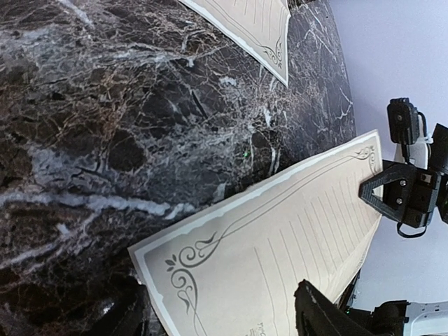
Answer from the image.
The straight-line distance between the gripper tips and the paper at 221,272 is 0.036 meters.
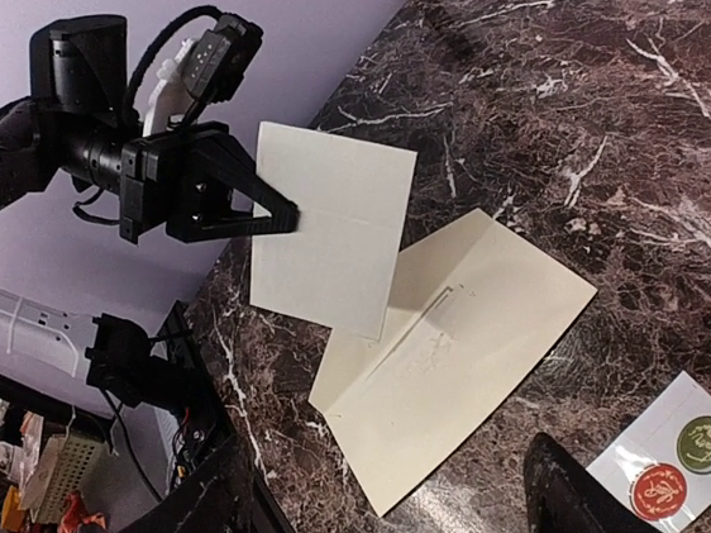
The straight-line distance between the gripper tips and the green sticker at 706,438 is 0.194 meters.
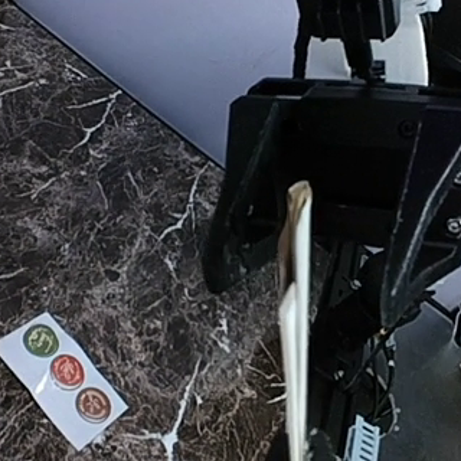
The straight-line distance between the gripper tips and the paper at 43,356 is 0.357 meters.
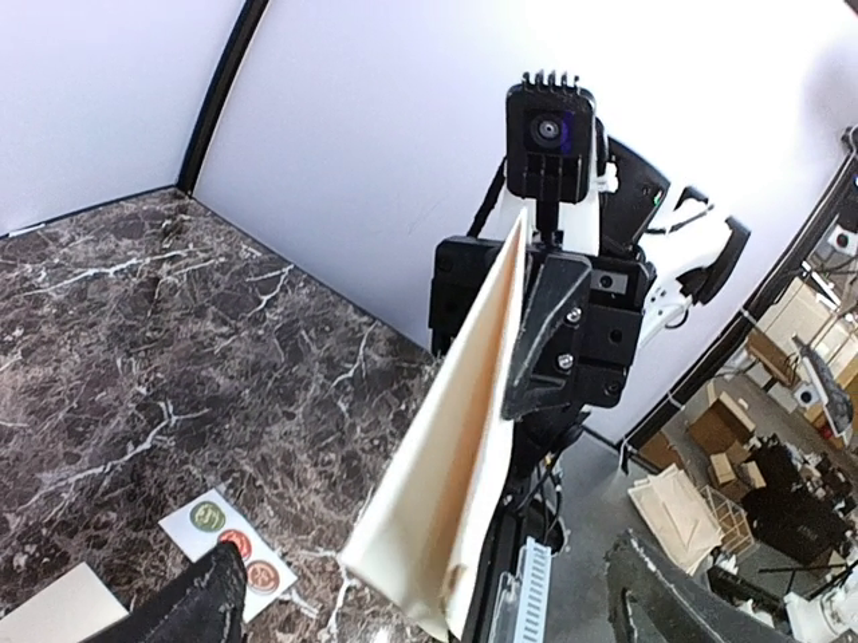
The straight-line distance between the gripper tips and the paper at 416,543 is 0.023 meters.
